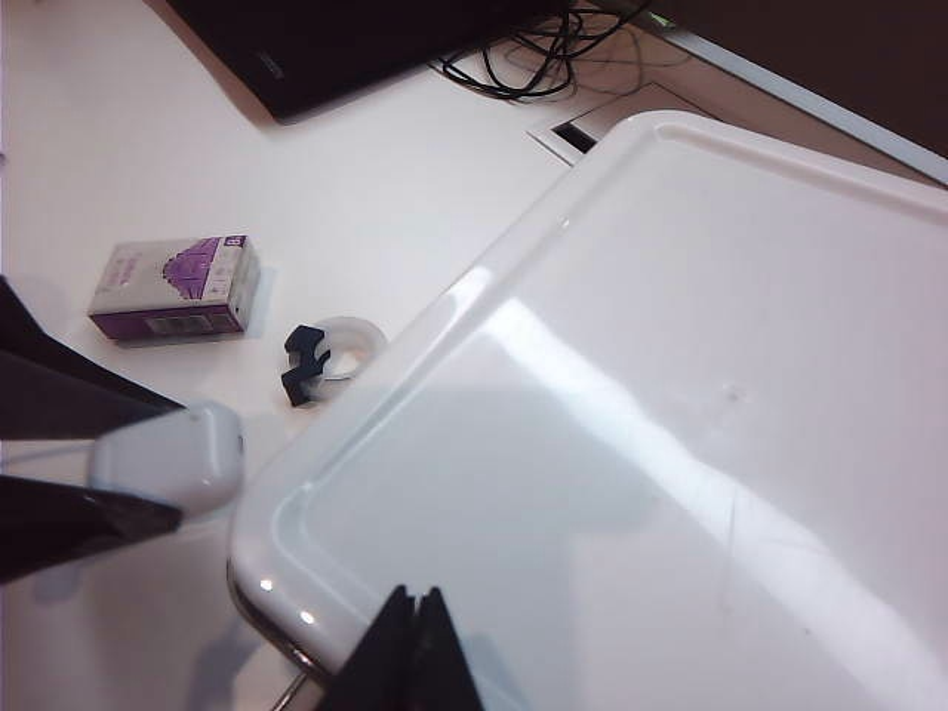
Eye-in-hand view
The left-right offset of the purple-and-white box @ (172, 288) with respect to the end effector is sixteen centimetres to the left.
From where the picture was taken, the purple-and-white box is about thirty-five centimetres away.
